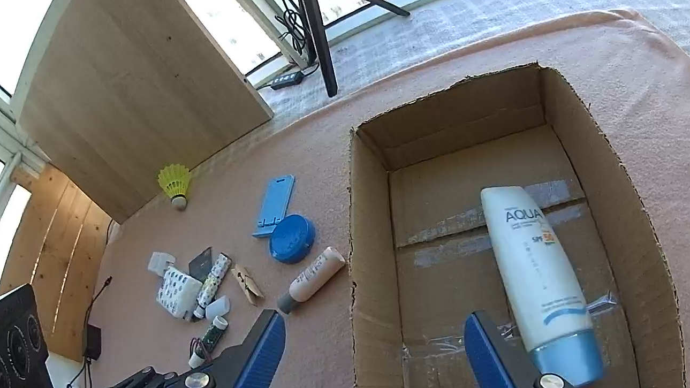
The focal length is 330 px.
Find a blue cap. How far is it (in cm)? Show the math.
Pixel: (292, 239)
Edges: (281, 261), (303, 216)
Apparent span = √((303 - 281)² + (261 - 216)²) = 50 px
Actual span ≈ 4.8 cm
Distance = focal length · actual span / apparent span = 330 · 4.8 / 50 = 31.7 cm
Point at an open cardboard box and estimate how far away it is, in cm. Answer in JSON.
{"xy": [372, 287], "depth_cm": 20.9}
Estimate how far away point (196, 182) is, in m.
0.503
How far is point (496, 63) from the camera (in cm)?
30.5
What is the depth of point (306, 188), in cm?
35.1
